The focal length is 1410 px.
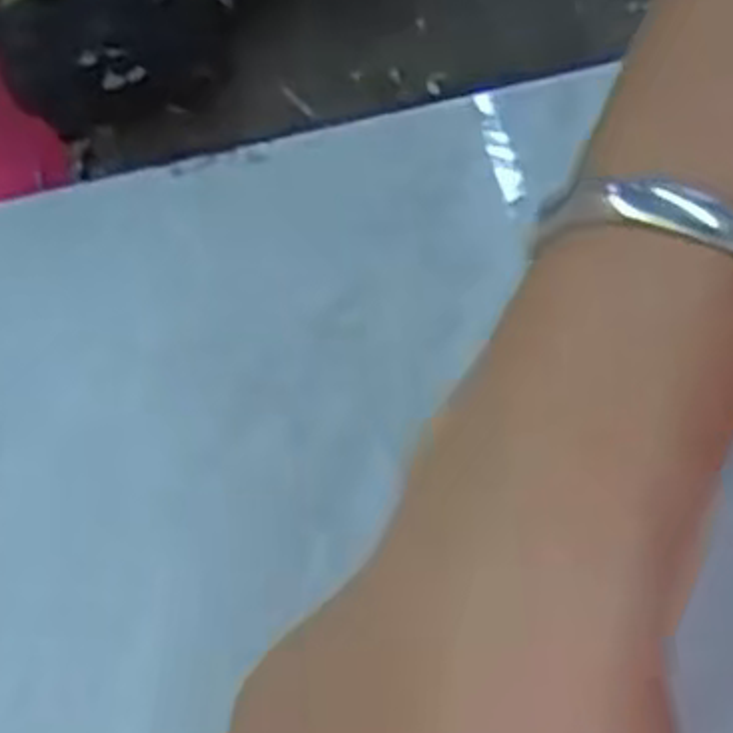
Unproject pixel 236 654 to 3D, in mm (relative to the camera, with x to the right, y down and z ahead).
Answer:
(-29, 64, 332)

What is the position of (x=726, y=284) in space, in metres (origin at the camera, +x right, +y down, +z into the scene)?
(0.060, -0.013, 0.230)

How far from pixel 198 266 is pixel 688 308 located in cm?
17.2

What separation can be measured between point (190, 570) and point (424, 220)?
105 millimetres

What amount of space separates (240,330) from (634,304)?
15.3cm

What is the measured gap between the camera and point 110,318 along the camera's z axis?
36.7cm

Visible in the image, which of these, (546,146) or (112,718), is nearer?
(112,718)

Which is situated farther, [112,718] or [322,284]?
[322,284]

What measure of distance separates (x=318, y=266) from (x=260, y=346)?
2.5 centimetres

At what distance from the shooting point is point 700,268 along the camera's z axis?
231mm

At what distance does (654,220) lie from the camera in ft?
0.768

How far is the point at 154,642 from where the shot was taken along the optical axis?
0.334 meters

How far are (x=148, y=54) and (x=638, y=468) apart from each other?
0.202 metres

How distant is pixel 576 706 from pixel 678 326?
0.062m

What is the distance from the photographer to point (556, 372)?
236 millimetres

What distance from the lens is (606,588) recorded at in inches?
8.66

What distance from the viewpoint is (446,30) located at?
403 millimetres

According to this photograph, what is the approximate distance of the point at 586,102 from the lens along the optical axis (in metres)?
0.373

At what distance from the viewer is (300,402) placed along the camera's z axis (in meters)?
0.357

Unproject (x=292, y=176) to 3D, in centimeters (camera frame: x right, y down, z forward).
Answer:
(-2.0, -5.1, 37.6)
